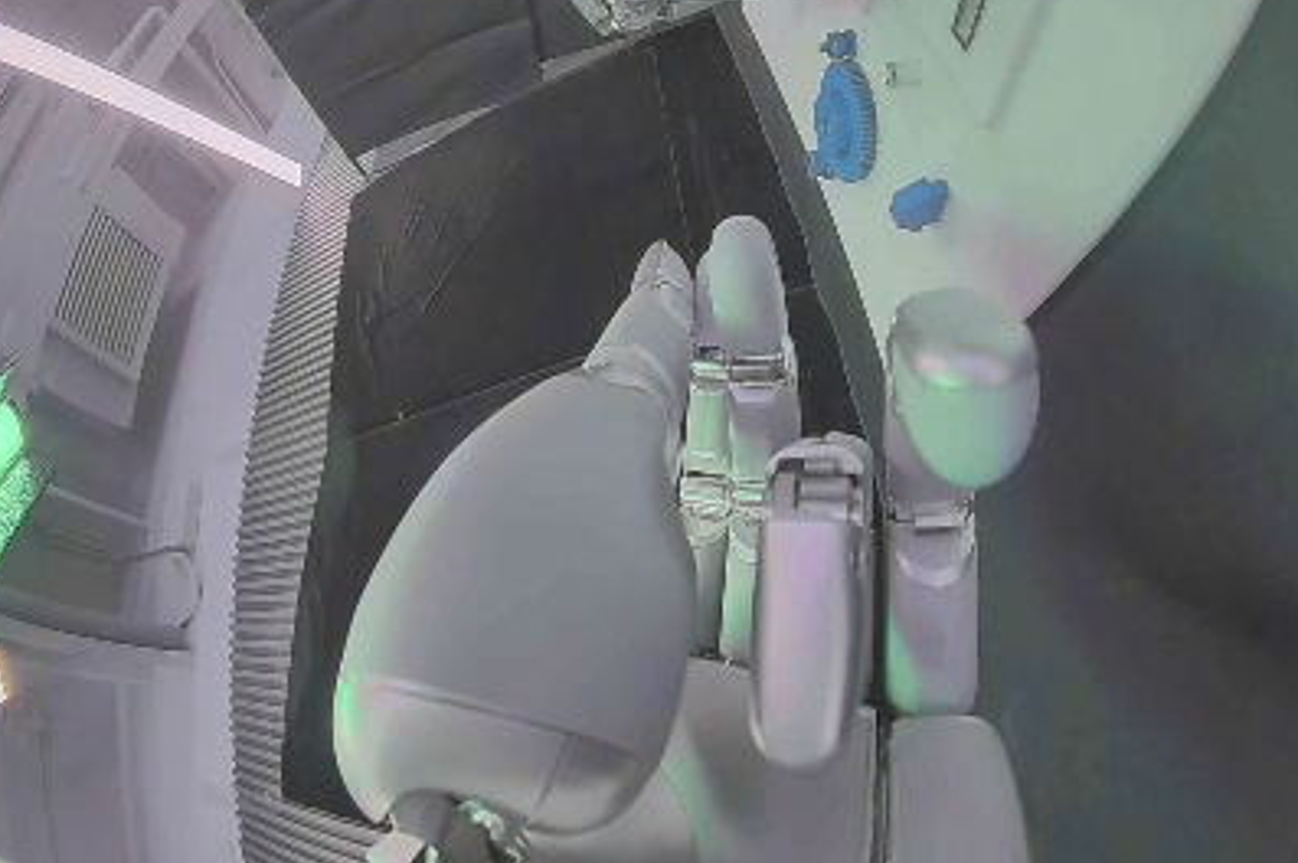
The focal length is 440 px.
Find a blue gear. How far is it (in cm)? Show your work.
Position in the image: (845, 109)
Edge pixels: (842, 177), (849, 63)
Span in the image = √((849 − 842)² + (177 − 63)²) = 114 px
Actual span ≈ 5.6 cm
Distance from the camera = focal length × actual span / span in the image = 440 × 5.6 / 114 = 21.6 cm
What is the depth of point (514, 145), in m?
1.156
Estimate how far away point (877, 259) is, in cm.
24.4
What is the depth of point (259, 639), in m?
0.997
